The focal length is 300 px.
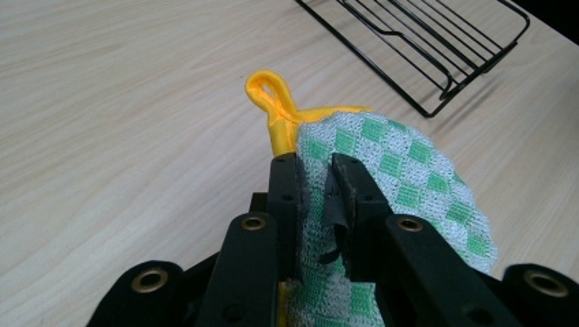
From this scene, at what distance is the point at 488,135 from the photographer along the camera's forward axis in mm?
278

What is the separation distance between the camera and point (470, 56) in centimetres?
33.0

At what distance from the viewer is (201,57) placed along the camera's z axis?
0.264m

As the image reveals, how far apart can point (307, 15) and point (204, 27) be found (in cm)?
11.0

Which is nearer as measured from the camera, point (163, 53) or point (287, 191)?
point (287, 191)

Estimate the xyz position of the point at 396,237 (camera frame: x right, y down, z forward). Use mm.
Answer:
(24, 17, 67)

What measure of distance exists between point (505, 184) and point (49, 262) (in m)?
0.341

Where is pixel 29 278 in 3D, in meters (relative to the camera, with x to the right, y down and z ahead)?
(-0.148, 0.065, 0.167)

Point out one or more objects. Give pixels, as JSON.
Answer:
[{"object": "checked cloth", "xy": [402, 169]}]

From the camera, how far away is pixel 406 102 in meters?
0.279

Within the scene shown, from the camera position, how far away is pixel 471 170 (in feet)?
0.837

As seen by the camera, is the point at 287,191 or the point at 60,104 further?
the point at 60,104

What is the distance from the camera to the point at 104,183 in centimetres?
19.9

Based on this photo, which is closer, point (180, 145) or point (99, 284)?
point (99, 284)

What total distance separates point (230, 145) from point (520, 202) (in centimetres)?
24.7

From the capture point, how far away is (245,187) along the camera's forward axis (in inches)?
8.42

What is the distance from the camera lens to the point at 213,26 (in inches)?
11.22

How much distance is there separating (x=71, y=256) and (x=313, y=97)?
20.9 centimetres
